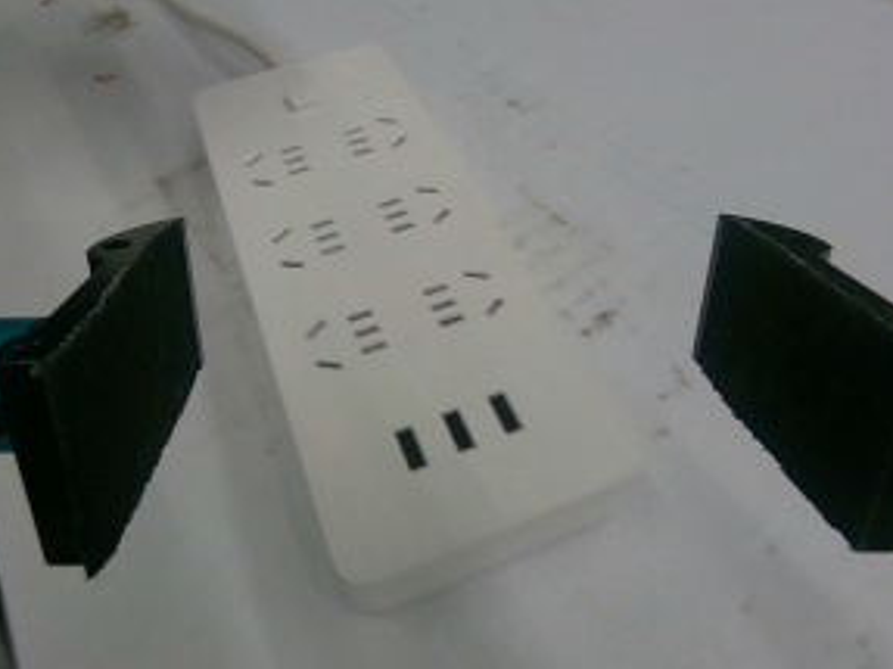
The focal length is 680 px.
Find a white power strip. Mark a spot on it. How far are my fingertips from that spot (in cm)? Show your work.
Where the fingertips would meet: pixel (447, 334), depth ~ 11.2 cm
White power strip: pixel (465, 443), depth ~ 18.1 cm
Ahead = object depth - fingertip depth = 18.1 - 11.2 = 6.9 cm
Right of the fingertips ~ 1.0 cm
Down from the fingertips ~ 3.3 cm
Straight-line distance = sqrt(ahead**2 + right**2 + down**2) = sqrt(6.9**2 + 1.0**2 + 3.3**2) = 7.7 cm
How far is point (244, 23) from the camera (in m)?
0.370
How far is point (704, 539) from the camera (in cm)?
19.1
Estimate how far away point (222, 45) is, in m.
0.358
